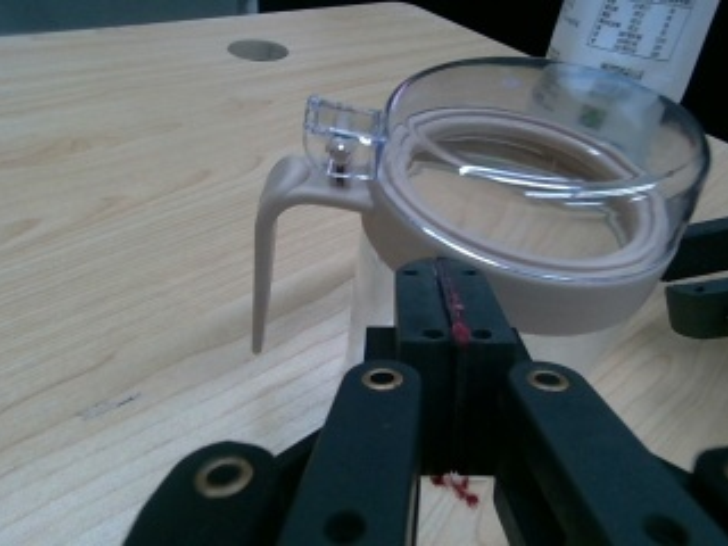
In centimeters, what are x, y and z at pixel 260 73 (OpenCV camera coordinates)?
(-7.9, -15.2, 38.0)

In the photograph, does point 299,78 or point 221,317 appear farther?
point 299,78

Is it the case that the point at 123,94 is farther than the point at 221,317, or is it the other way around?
the point at 123,94

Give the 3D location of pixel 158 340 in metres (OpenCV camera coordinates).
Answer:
(-0.077, 0.025, 0.189)

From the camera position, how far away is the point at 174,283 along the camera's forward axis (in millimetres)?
212

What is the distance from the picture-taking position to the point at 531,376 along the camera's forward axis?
0.072 m

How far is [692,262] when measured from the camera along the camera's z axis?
206mm

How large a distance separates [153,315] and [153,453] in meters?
0.060

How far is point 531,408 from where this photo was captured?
6.5 cm

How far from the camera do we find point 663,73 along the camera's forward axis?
227mm

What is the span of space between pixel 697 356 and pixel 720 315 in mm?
40

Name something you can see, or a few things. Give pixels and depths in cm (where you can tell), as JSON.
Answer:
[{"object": "jug", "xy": [540, 194]}, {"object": "beige handle", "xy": [265, 242], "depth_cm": 13.6}]

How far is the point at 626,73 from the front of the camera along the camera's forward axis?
231 mm

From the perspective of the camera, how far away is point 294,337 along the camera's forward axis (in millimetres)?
197

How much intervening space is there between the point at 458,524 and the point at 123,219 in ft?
0.645

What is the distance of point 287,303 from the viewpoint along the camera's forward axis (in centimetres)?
21.0

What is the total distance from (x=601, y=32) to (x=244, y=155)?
7.85 inches
